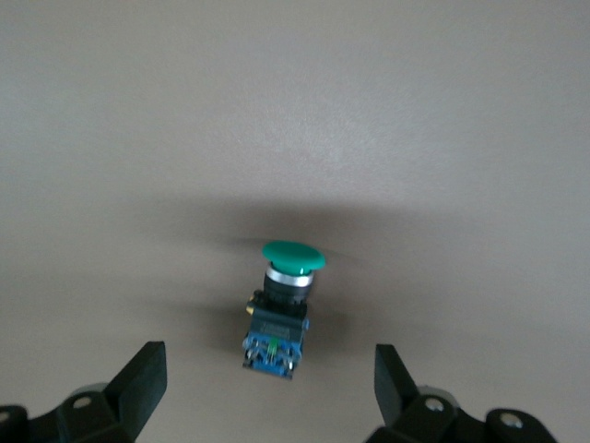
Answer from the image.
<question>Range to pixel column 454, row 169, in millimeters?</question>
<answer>223</answer>
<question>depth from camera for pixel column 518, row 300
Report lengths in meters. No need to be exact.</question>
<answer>0.23</answer>
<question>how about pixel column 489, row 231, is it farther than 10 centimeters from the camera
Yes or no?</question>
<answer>yes</answer>
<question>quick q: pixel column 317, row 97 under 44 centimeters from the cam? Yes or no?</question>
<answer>yes</answer>
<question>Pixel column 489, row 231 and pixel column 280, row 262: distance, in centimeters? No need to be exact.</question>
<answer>13</answer>
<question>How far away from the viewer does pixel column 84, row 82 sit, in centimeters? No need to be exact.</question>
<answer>23</answer>
